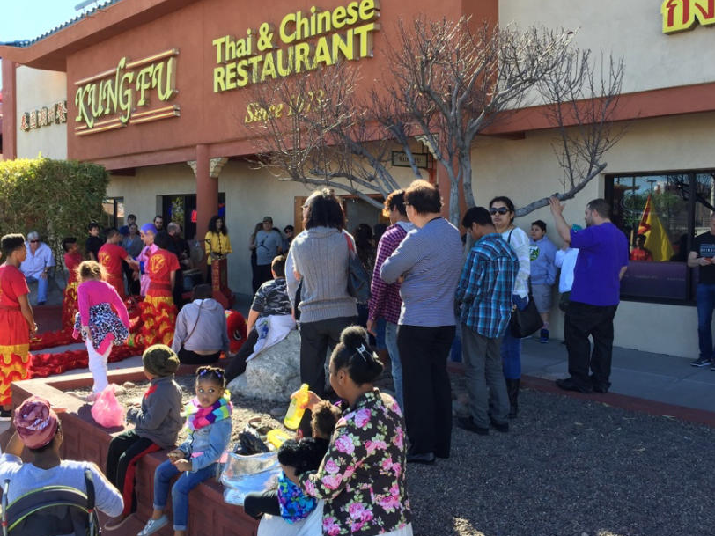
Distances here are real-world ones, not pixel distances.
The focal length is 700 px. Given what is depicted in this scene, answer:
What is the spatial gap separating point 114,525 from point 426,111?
4335 mm

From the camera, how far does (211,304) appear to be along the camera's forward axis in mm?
7213

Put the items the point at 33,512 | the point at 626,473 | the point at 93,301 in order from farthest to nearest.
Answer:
the point at 93,301 → the point at 626,473 → the point at 33,512

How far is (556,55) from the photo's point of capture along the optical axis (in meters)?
6.97

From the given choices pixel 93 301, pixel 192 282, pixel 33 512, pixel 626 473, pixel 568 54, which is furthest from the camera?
pixel 192 282

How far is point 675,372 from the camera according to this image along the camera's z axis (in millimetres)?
7493

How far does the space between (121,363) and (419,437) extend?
5.00 metres

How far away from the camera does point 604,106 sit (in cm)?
755

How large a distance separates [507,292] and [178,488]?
2.50 m

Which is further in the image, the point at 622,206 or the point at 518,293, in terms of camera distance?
the point at 622,206

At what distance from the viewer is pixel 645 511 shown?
394 centimetres

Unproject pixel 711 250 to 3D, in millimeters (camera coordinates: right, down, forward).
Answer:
(3835, -191, 7641)

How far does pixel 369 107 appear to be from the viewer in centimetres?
809

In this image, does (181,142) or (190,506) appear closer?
(190,506)

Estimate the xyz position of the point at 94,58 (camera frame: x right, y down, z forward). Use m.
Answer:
(-6.03, -4.81, 16.04)

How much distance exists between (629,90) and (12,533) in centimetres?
714

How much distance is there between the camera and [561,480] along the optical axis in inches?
172

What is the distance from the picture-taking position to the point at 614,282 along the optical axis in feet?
20.2

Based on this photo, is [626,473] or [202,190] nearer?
[626,473]

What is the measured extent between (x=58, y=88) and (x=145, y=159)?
622 centimetres

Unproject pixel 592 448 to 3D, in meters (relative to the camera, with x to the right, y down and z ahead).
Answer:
(1.63, 1.26, 4.92)

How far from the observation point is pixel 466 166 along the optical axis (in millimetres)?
6153

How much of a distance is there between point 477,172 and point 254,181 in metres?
6.35
